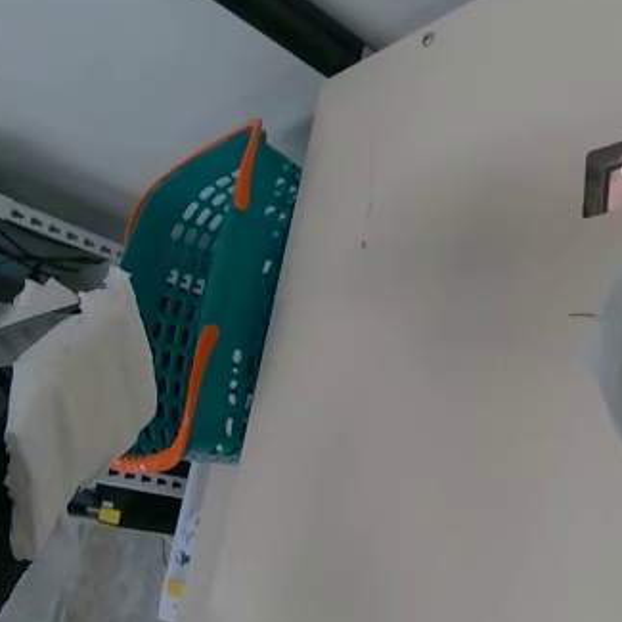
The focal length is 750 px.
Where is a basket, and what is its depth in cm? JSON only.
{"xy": [217, 186], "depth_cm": 93.9}
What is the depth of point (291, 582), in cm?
60.3
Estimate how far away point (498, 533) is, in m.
0.474
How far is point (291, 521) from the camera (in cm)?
62.7
